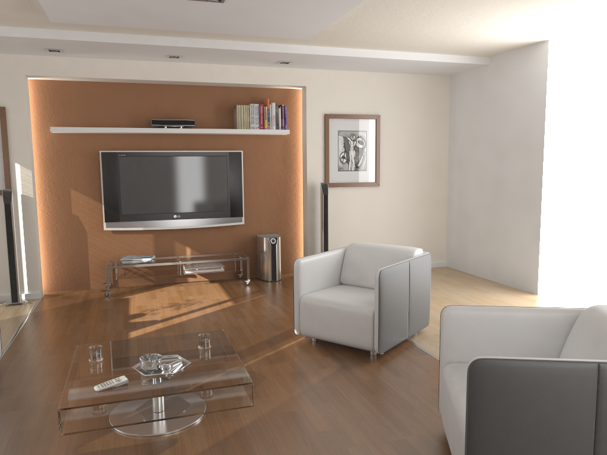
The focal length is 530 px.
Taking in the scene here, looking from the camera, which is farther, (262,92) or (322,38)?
(262,92)

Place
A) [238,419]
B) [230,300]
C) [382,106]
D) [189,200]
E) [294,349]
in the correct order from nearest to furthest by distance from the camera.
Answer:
[238,419], [294,349], [230,300], [189,200], [382,106]

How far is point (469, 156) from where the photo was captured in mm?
6518

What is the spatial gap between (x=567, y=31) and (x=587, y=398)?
4105 millimetres

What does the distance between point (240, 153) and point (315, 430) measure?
4074 millimetres

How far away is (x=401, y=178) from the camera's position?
22.2ft

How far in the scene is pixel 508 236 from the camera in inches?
232

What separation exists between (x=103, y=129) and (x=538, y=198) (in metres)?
4.65

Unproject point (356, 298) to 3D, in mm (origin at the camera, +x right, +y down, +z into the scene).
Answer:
(399, 533, 3952)

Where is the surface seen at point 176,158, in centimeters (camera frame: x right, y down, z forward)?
(-146, -79, 602)

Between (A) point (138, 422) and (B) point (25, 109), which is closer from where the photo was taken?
(A) point (138, 422)

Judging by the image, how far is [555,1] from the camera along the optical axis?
3.97 metres

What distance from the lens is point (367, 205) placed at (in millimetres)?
6659

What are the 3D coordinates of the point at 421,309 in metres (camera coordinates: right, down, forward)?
(0.94, 0.65, 4.19)

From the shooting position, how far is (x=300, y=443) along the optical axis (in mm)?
2627

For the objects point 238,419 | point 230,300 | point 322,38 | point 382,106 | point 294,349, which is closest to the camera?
point 238,419

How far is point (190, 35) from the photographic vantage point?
4.92 metres

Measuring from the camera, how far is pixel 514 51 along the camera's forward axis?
18.6 feet

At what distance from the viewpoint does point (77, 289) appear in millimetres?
5935

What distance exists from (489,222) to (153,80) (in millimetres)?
4155

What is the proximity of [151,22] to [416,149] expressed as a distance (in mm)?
3797

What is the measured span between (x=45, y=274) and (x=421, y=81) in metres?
5.03

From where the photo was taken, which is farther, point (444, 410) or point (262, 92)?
point (262, 92)
